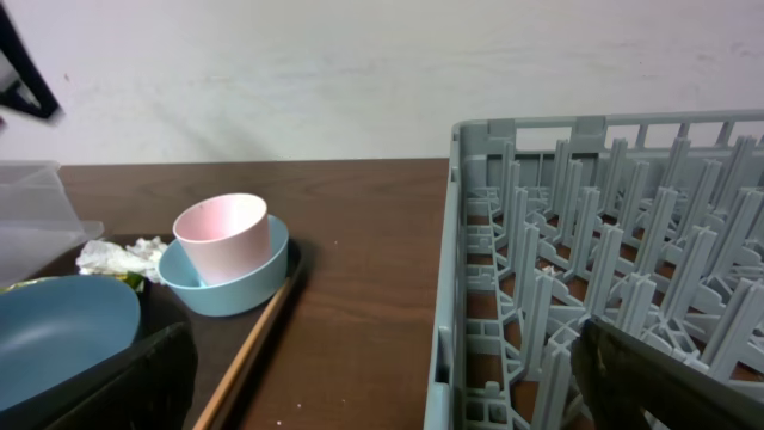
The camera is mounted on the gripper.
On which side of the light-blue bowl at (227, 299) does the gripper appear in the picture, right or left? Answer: Right.
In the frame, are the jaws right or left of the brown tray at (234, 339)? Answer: Right.
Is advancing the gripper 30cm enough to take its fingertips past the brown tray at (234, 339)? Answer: Yes.
